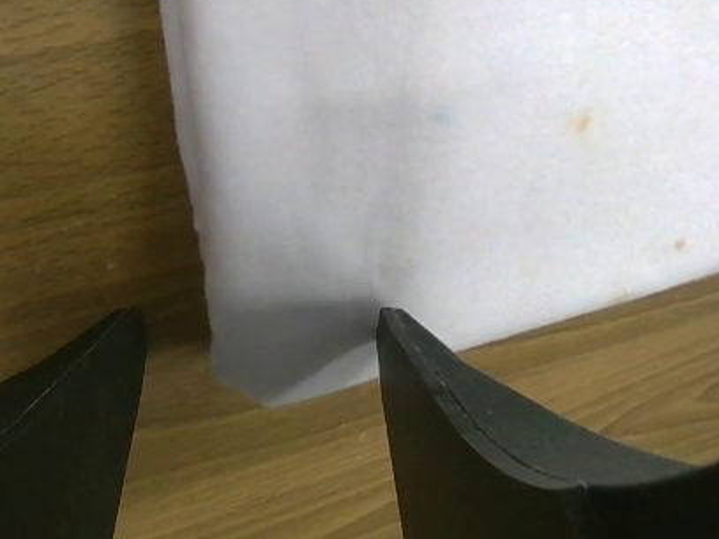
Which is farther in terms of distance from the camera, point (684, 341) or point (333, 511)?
point (684, 341)

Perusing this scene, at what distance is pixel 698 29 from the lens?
0.16 meters

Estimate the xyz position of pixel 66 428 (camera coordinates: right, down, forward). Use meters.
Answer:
(-0.042, 0.023, 0.095)

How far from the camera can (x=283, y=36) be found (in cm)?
12.6

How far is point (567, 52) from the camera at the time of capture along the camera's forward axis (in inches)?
5.94

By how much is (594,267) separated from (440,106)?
0.06 metres

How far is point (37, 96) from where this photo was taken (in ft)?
0.40

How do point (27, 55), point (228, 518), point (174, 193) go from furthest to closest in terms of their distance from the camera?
point (228, 518), point (174, 193), point (27, 55)

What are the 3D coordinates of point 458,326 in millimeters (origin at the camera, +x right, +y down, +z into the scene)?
(23, 13, 167)

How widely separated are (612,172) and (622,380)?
0.09 metres

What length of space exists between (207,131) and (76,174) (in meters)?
0.03

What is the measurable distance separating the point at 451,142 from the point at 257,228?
0.04 m

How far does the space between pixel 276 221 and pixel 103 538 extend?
6.6 cm

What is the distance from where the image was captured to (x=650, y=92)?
0.16m

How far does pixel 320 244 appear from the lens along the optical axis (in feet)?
0.48

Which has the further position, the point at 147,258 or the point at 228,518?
the point at 228,518

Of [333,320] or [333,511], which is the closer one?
[333,320]

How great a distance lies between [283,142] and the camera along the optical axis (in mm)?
134

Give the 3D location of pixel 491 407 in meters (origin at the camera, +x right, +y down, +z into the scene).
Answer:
(0.017, 0.018, 0.092)

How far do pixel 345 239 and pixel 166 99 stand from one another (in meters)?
0.05

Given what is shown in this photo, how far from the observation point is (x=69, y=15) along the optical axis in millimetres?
118

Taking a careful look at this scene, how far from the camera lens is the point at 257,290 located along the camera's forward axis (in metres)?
0.14

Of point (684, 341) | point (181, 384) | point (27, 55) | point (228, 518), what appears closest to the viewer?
point (27, 55)
